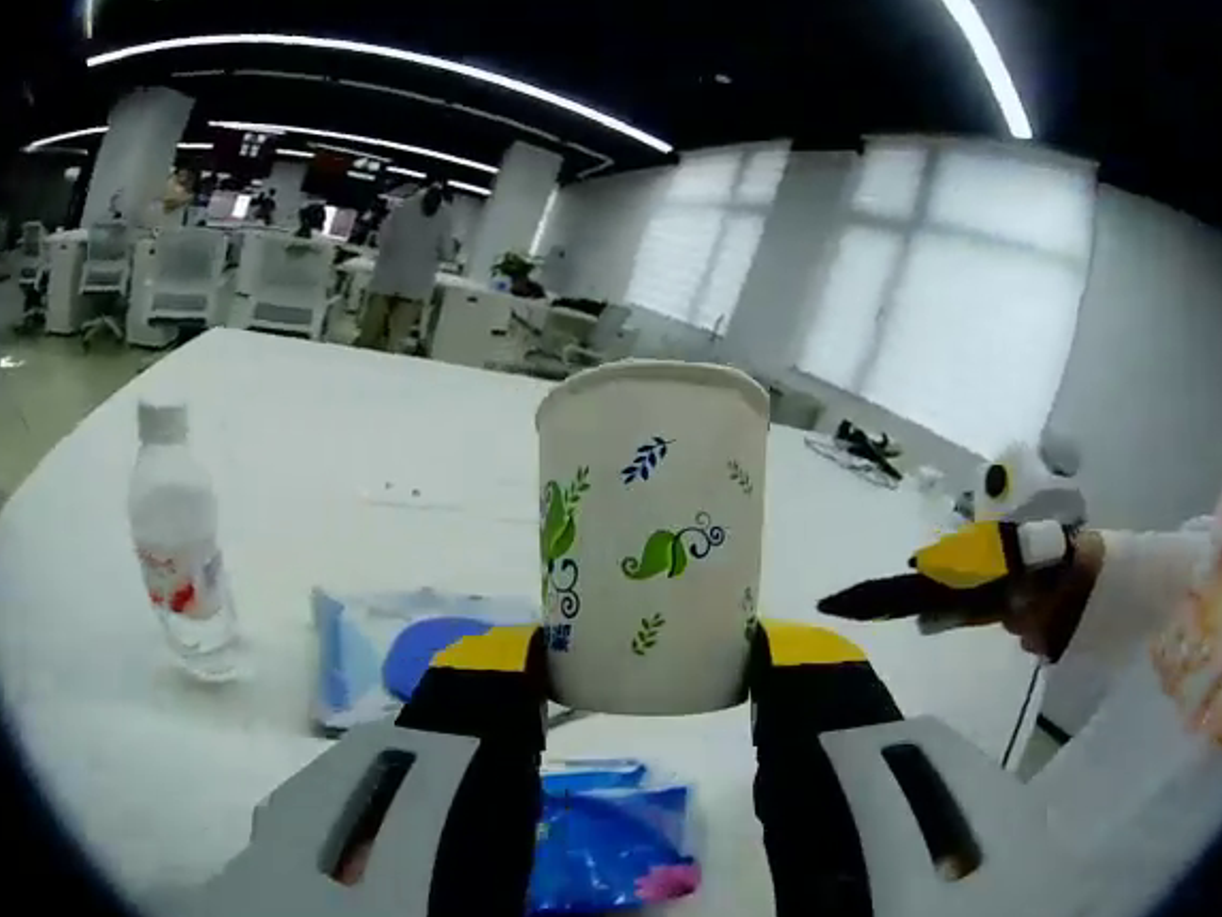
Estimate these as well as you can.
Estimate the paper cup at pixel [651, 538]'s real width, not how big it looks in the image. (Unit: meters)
Approximately 0.050 m.
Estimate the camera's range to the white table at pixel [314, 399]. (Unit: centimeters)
Approximately 54.6 cm.
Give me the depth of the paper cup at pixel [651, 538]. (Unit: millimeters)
Approximately 88 mm.
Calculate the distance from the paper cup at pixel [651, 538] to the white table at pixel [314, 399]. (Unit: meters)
Approximately 0.683 m.
